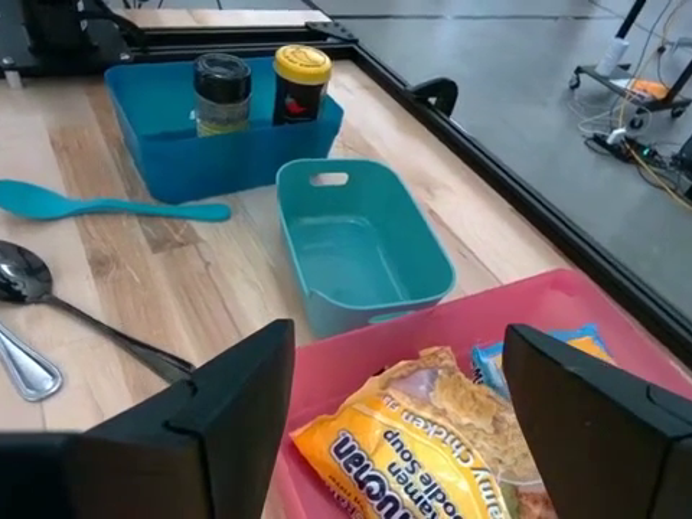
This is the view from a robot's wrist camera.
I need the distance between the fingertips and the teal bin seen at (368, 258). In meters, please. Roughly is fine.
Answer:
approx. 0.29 m
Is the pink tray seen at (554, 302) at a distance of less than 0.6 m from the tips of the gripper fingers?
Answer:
yes
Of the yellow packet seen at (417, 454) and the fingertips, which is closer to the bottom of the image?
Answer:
the yellow packet seen at (417, 454)
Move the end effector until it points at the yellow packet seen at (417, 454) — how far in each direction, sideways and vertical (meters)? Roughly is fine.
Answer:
0.02 m to the right; 0.13 m down
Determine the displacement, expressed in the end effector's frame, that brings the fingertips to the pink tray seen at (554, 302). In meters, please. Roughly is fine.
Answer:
0.14 m to the right; 0.10 m down; 0.22 m forward
